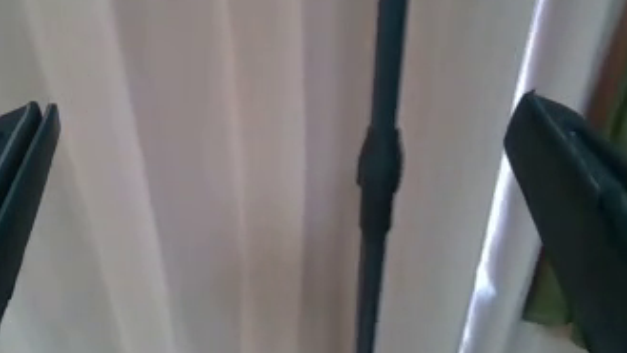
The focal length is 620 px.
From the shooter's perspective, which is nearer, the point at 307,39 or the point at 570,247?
the point at 570,247

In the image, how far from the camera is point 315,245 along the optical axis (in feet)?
2.541

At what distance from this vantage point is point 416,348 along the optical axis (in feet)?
2.991

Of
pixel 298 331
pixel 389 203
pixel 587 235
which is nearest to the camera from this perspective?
pixel 587 235

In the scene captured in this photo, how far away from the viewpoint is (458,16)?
1.961 ft

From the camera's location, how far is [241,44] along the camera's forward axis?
0.628 meters

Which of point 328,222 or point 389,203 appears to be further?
point 328,222

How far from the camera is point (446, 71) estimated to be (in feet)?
2.094

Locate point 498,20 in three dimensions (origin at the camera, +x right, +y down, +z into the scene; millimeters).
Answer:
(164, -143, 584)

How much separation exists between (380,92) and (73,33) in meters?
0.315

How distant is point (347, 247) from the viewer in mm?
808

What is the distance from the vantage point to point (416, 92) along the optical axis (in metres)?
0.666

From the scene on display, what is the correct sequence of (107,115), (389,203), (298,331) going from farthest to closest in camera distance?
(298,331)
(107,115)
(389,203)

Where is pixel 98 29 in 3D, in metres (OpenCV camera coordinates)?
(-0.200, -0.136, 0.552)

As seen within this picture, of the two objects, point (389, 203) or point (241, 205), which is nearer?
point (389, 203)

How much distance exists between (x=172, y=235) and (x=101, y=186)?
102 mm

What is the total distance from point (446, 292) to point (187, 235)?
1.097 ft

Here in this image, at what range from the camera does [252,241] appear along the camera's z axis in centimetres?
81.5

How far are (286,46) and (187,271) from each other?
0.345 metres

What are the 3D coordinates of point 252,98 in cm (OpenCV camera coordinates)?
(-6.9, -8.5, 66.8)

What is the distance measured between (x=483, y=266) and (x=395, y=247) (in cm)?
10.5

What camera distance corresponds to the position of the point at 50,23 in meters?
0.575

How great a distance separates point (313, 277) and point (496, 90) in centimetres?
33.1
